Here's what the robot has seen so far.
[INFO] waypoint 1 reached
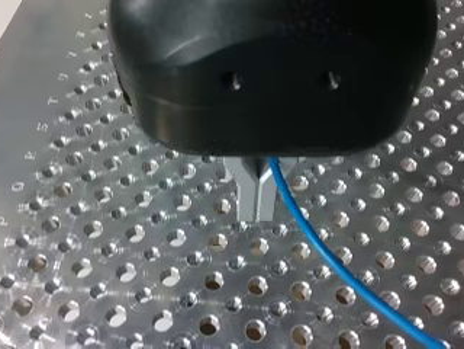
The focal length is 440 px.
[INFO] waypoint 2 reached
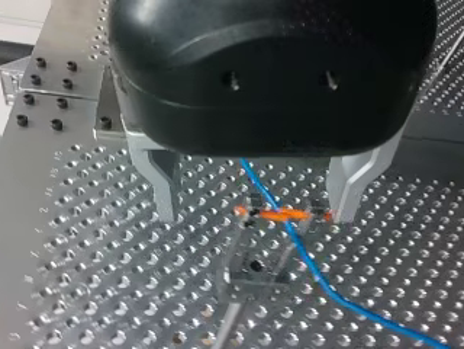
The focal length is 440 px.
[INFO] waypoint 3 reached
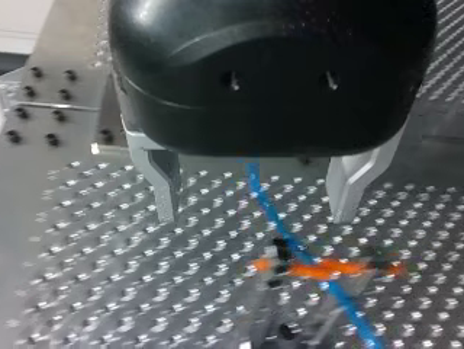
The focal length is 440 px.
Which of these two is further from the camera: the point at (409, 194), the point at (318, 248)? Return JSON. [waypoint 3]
{"estimate": "point at (409, 194)"}
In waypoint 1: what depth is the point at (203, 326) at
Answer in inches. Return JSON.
{"estimate_in": 7.5}
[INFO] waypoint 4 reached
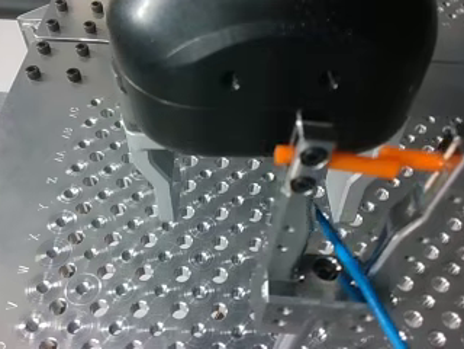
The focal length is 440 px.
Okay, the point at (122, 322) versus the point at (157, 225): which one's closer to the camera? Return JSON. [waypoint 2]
{"estimate": "point at (122, 322)"}
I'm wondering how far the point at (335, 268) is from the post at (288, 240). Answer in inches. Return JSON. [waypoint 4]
{"estimate_in": 0.9}
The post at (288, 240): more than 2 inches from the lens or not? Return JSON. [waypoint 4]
{"estimate": true}
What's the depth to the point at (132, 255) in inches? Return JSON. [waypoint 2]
{"estimate_in": 13.0}
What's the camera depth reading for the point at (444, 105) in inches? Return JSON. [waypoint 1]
{"estimate_in": 10.9}
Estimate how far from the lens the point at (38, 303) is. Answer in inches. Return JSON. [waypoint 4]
{"estimate_in": 8.6}
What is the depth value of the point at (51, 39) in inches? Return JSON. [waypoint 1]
{"estimate_in": 11.2}
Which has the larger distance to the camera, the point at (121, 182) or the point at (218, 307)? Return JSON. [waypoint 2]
{"estimate": "point at (121, 182)"}
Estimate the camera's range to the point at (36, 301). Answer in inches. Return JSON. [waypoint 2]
{"estimate_in": 11.5}
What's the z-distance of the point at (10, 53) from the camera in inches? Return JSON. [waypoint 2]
{"estimate_in": 20.1}
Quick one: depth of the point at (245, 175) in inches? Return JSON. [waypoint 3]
{"estimate_in": 14.3}
